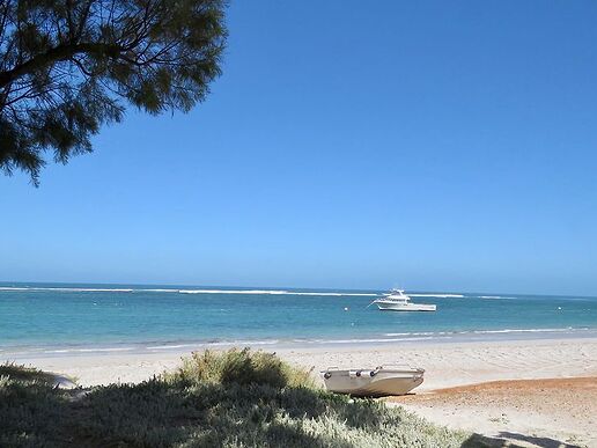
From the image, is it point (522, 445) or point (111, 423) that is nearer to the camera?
point (111, 423)

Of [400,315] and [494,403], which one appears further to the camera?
[400,315]

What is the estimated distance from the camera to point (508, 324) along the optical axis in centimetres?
4551

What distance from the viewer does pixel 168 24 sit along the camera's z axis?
464cm

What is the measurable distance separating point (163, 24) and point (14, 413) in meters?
3.42

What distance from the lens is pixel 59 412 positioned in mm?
5150

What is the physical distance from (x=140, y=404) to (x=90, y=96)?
2.84m

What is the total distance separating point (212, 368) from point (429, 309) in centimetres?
5938

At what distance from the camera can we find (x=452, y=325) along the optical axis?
1638 inches

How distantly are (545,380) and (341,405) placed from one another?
10.1 meters

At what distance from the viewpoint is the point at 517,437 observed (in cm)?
733

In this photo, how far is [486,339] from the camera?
97.8ft

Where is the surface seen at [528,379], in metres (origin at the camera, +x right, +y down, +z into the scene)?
(5.85, 3.96, 15.33)

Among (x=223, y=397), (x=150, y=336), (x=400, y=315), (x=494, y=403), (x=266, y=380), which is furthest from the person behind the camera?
(x=400, y=315)

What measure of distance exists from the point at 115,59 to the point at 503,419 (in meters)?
7.38

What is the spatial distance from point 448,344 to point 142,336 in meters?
14.3

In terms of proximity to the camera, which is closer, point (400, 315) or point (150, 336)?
point (150, 336)

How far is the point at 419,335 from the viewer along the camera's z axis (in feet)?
106

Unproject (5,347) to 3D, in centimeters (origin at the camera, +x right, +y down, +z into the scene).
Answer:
(-1123, 474, 2196)

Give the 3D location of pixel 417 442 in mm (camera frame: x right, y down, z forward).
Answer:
(943, 1746, 4746)

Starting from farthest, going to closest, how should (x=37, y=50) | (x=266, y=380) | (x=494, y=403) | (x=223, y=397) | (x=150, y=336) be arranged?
(x=150, y=336) → (x=494, y=403) → (x=266, y=380) → (x=223, y=397) → (x=37, y=50)

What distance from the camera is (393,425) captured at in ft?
17.4

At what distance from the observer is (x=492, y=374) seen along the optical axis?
16675 mm
